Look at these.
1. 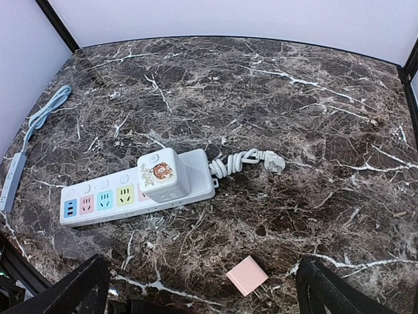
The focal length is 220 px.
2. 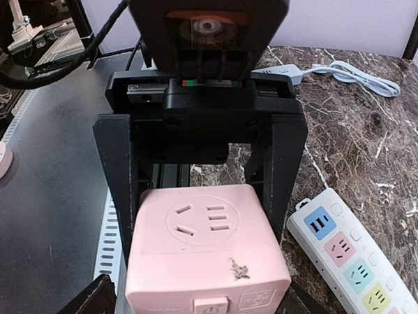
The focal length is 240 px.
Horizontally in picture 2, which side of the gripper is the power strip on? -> right
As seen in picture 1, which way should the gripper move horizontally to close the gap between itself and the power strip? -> left
